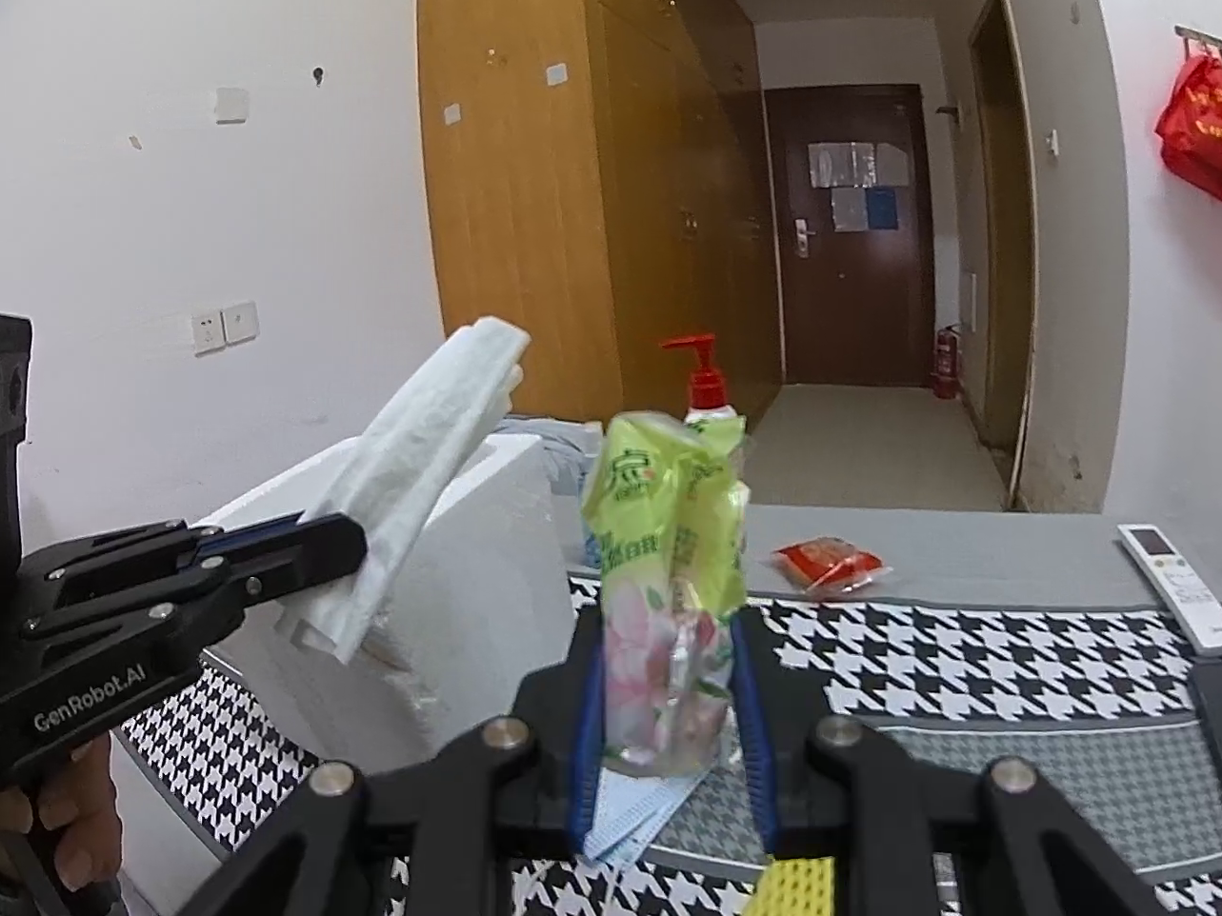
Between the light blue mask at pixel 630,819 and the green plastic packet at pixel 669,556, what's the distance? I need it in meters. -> 0.218 meters
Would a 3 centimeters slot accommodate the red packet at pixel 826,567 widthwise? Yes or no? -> no
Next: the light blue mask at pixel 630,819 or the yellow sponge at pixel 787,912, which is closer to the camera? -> the yellow sponge
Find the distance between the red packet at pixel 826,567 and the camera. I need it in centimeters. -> 43.5 centimeters
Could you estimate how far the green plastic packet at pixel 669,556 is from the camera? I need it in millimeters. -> 111 millimeters
